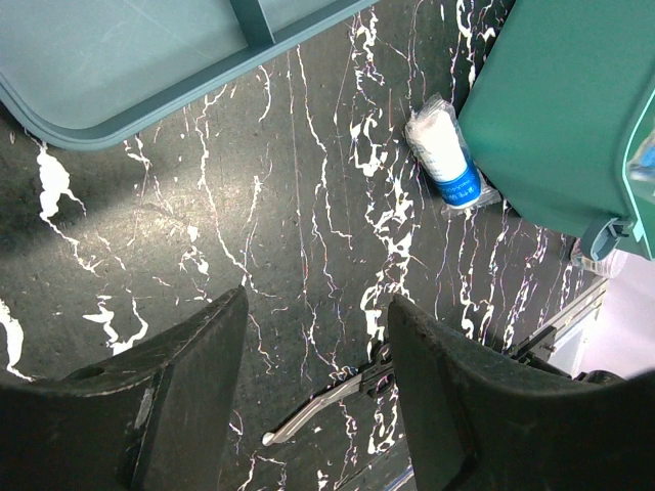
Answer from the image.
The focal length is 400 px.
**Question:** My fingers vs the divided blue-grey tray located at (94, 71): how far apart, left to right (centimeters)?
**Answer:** left 9.3

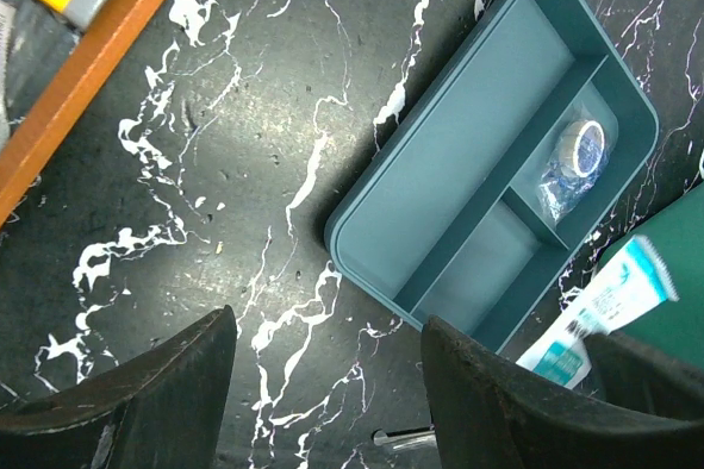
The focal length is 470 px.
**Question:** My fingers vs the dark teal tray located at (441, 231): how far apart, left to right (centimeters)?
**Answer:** right 7.5

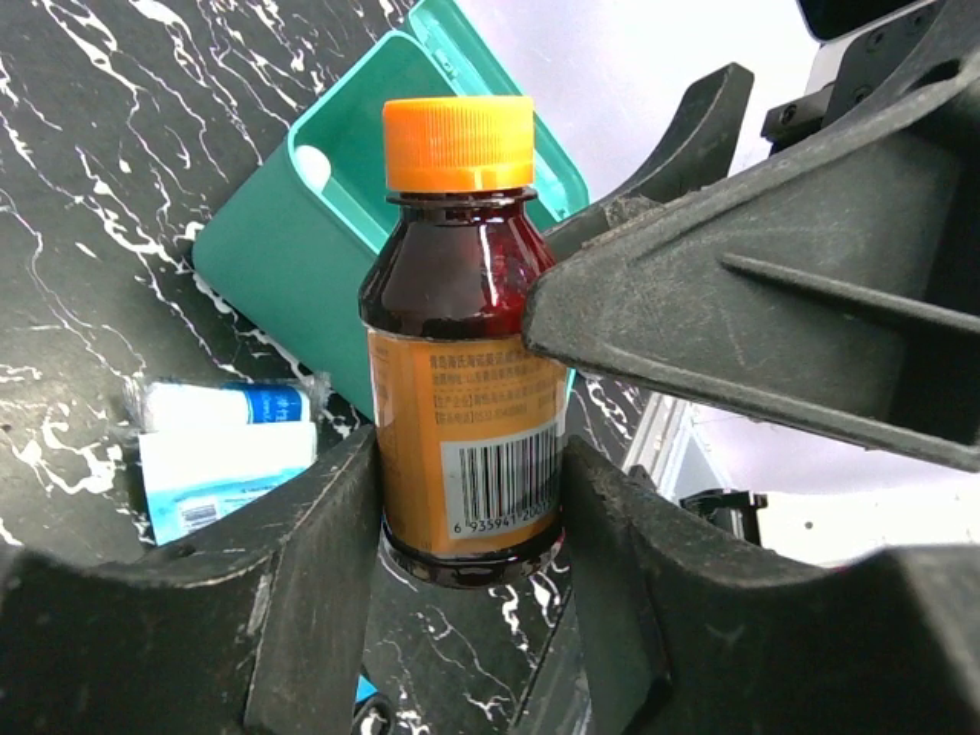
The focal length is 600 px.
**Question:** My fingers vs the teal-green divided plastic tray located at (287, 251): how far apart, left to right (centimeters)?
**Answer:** left 9.7

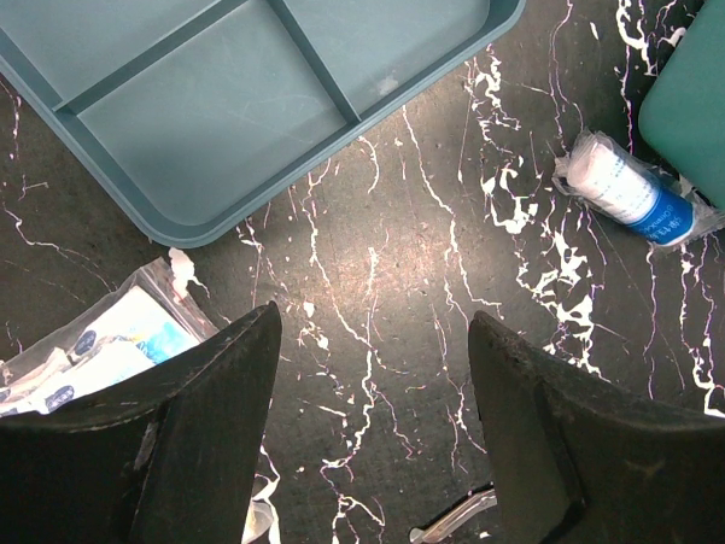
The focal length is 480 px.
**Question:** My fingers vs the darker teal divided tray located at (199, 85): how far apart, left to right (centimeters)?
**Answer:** left 8.2

